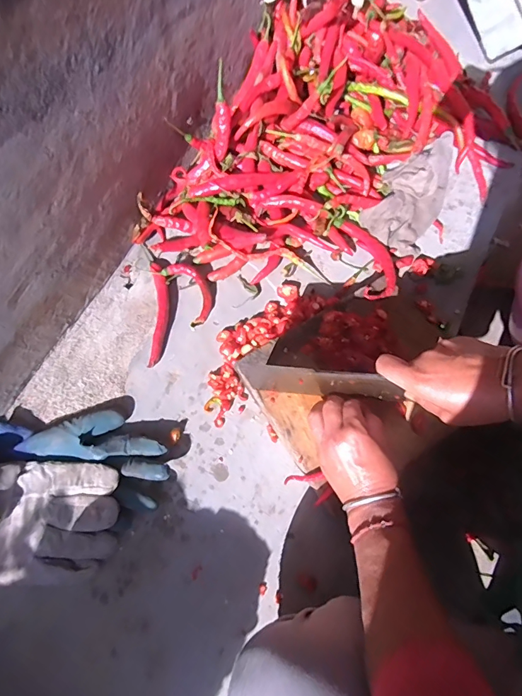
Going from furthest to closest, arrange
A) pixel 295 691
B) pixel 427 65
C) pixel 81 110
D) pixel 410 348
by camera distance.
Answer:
pixel 427 65, pixel 410 348, pixel 81 110, pixel 295 691

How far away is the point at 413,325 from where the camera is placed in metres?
0.546

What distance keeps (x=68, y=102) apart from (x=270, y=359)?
342 mm

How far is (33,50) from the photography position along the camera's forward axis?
0.371 m

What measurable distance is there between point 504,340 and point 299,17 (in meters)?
0.681

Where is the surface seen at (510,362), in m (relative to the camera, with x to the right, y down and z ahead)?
(0.192, 0.011, 0.323)

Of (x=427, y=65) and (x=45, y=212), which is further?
(x=427, y=65)

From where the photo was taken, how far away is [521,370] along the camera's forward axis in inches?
12.51

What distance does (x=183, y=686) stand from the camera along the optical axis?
0.404 metres

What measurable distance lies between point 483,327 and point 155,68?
0.731 meters

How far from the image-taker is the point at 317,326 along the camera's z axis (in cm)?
52.5

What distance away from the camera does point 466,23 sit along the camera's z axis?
83.2cm

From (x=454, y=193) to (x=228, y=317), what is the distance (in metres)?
0.416

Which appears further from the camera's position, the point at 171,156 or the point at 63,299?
the point at 171,156

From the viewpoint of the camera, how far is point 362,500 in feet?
1.309

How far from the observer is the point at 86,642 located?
1.364ft

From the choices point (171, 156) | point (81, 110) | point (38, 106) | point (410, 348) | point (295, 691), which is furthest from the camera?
point (171, 156)

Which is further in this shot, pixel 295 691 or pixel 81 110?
pixel 81 110

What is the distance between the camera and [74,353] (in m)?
0.546

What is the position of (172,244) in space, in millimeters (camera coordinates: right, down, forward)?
(-127, -147, 599)

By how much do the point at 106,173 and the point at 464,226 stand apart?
513mm

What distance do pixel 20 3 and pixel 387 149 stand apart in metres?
0.513

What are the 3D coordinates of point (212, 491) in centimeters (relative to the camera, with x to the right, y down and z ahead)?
(-5.7, 16.6, 47.8)
